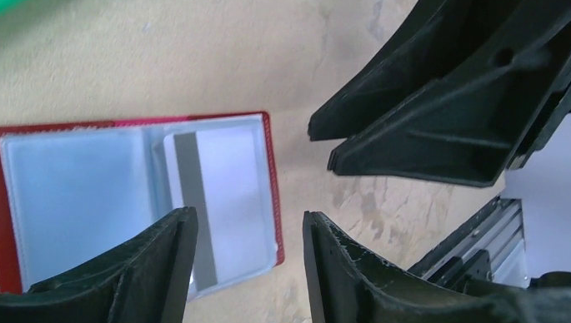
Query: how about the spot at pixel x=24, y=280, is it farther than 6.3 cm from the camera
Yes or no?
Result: yes
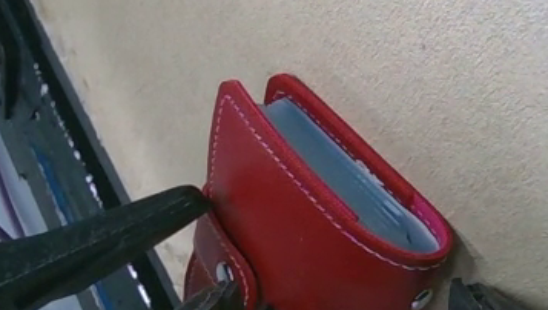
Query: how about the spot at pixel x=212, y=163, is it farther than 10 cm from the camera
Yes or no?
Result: yes
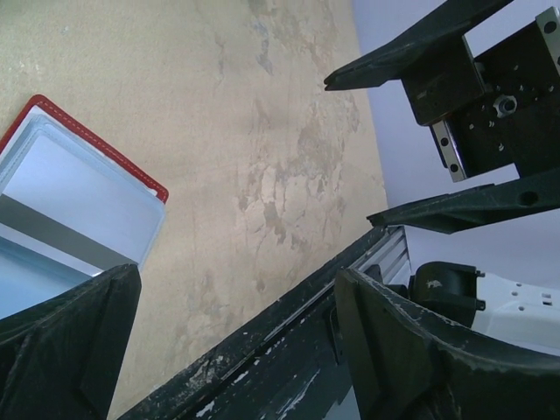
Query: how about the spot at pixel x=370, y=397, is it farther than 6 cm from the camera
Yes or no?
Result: yes
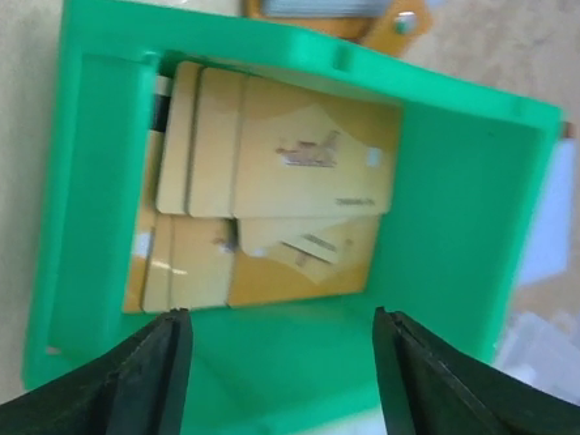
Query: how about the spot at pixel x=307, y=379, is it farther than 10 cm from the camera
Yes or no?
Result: yes
